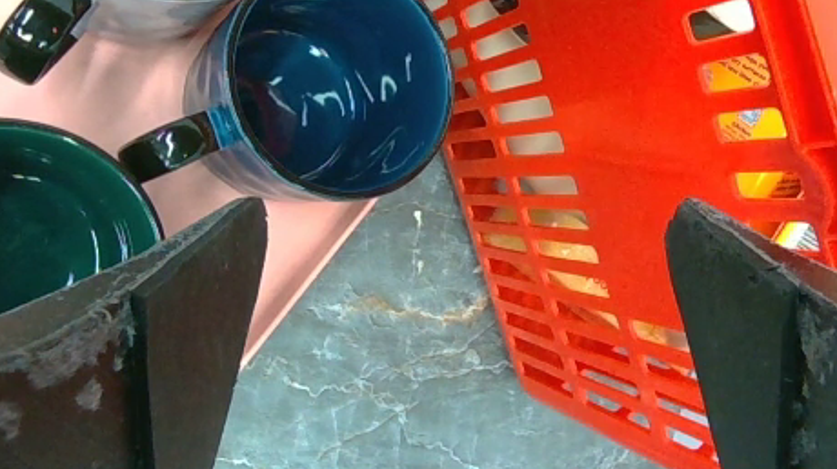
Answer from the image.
If a spotlight sweeping sideways lit the green mug at (13, 209) first and then the navy mug at (321, 88), which way was it moving, left or right? Answer: Right.
From the camera's angle, does the navy mug at (321, 88) head right if it's pushed away from the green mug at (13, 209)? Answer: Yes.
